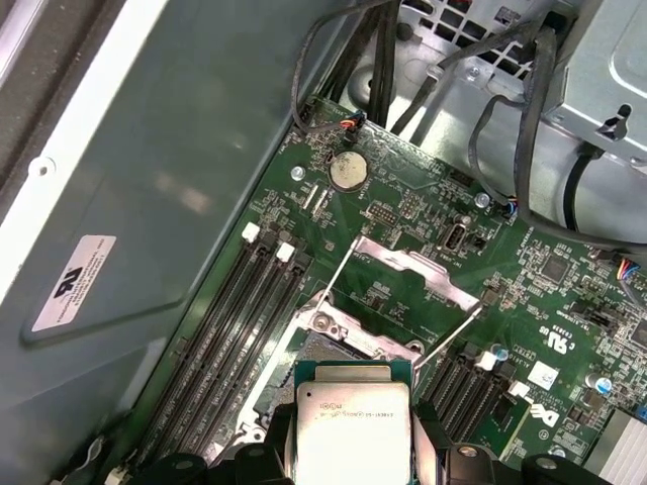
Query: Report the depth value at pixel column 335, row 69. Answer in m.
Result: In this image, the depth of pixel column 335, row 69 is roughly 0.23m.
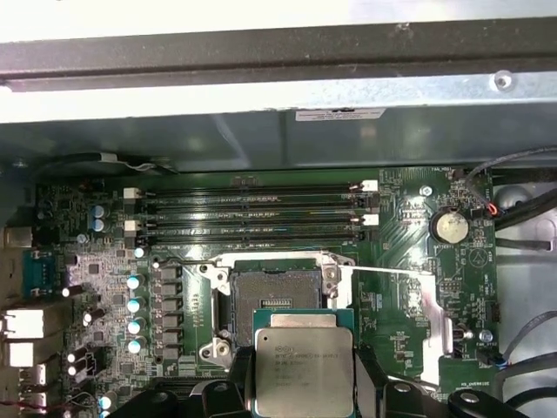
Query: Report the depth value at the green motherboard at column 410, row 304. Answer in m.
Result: In this image, the depth of the green motherboard at column 410, row 304 is roughly 0.22m.
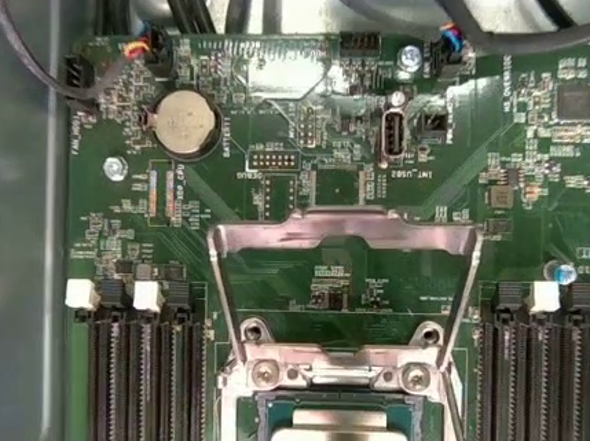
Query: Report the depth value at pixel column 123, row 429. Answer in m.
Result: In this image, the depth of pixel column 123, row 429 is roughly 0.17m.
